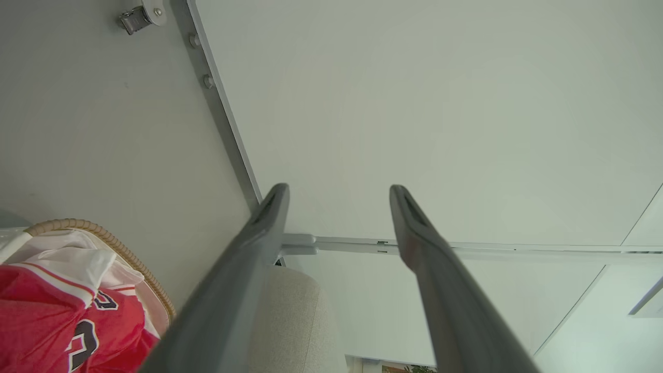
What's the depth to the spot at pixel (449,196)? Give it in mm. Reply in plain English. I'd say 709 mm.
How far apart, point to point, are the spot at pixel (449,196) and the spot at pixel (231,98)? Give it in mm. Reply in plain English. 642 mm or so.
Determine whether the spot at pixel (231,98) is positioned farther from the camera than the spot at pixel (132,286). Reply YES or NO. YES
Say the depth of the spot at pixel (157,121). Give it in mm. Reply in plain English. Approximately 480 mm.
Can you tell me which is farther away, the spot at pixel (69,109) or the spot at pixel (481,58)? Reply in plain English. The spot at pixel (481,58), I'd say.
